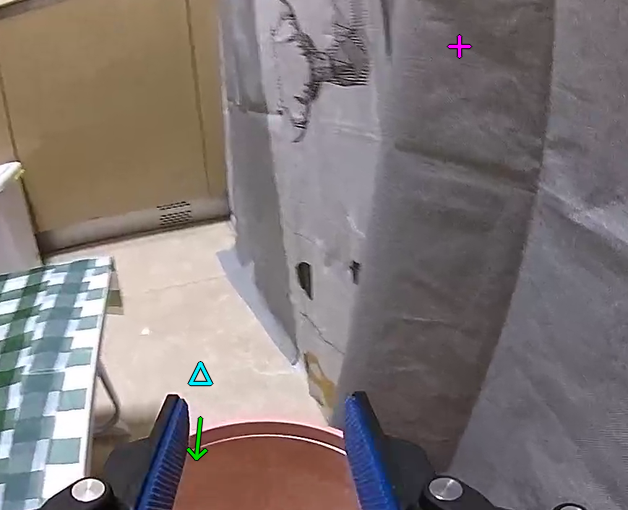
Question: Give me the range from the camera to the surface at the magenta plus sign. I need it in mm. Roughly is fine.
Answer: The distance between the lens and the surface at the magenta plus sign is 228 millimetres.

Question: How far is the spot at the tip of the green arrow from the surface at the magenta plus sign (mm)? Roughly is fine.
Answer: Going straight from the spot at the tip of the green arrow to the surface at the magenta plus sign covers 363 millimetres.

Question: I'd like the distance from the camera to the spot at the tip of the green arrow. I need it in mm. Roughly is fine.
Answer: The estimated depth of the spot at the tip of the green arrow from the camera is 338 millimetres.

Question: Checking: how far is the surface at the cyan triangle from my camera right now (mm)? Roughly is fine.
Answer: The depth of the surface at the cyan triangle is 789 millimetres.

